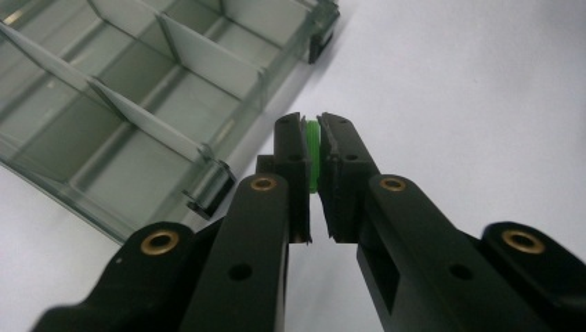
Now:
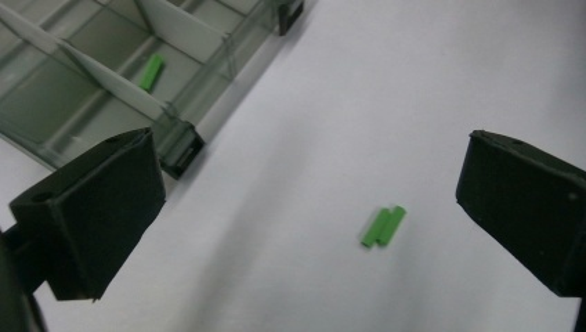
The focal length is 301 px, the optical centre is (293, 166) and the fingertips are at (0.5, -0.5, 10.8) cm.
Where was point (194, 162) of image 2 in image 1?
[225, 200]
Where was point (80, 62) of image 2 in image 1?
[110, 100]
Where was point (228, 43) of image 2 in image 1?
[264, 78]
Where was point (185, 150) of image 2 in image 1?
[219, 190]
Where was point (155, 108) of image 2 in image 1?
[191, 150]
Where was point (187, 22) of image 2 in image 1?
[220, 56]
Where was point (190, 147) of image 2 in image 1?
[223, 187]
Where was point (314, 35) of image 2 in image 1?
[343, 61]
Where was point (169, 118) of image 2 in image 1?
[204, 159]
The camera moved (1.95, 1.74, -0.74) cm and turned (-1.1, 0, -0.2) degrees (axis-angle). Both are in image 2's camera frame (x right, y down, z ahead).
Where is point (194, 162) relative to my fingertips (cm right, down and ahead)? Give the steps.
In image 1: (225, 200)
Lens distortion: small
Without the rotation = (225, 200) rotated by (1.1, 0, 0.2) degrees = (225, 194)
Parallax in y = 194 - 162 = 32 px
Pixels from centre = 194 - 166 = 28 px
Depth = (focal length * move down - pixels from centre * move ahead) / parallax = (301 * 1.74 - 28 * (-0.74)) / 32 = (523.74 - (-20.72)) / 32 = 544.46 / 32 = 17.0 cm
Right of the camera = (x - centre x) * depth / focal length = (194 - 293) * 17.0 / 301 = -5.6 cm
Down from the camera = (y - centre y) * depth / focal length = (162 - 166) * 17.0 / 301 = -0.2 cm
Offset = (right, down, depth) - fingertips = (-5.6, -0.2, 17.0) - (0.5, -0.5, 10.8) = (-6.1, 0.3, 6.2) cm
Would the fingertips close on that exact spot? no
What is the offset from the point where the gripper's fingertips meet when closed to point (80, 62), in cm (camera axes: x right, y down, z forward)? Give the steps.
In image 1: (110, 100)
Lens distortion: small
Without the rotation = (110, 100) rotated by (1.1, 0, 0.2) degrees = (109, 93)
Parallax in y = 93 - 62 = 31 px
Pixels from centre = 93 - 166 = -73 px
Depth = (focal length * move down - pixels from centre * move ahead) / parallax = (301 * 1.74 - (-73) * (-0.74)) / 31 = (523.74 - 54.02) / 31 = 469.72 / 31 = 15.2 cm
Right of the camera = (x - centre x) * depth / focal length = (80 - 293) * 15.2 / 301 = -10.8 cm
Down from the camera = (y - centre y) * depth / focal length = (62 - 166) * 15.2 / 301 = -5.3 cm
Offset = (right, down, depth) - fingertips = (-10.8, -5.3, 15.2) - (0.5, -0.5, 10.8) = (-11.3, -4.8, 4.4) cm
Would the fingertips close on that exact spot? no
